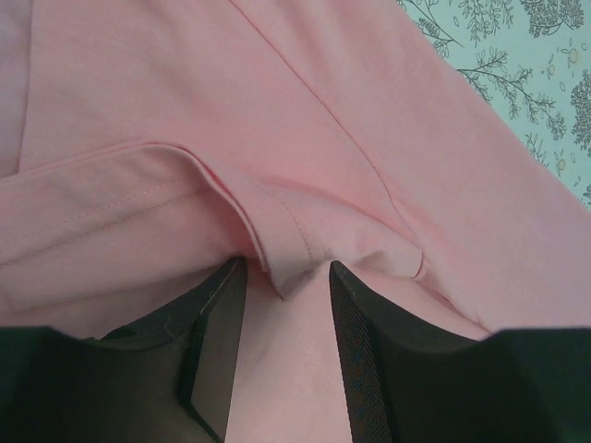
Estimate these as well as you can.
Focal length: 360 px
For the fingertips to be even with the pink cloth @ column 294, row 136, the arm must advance five centimetres.
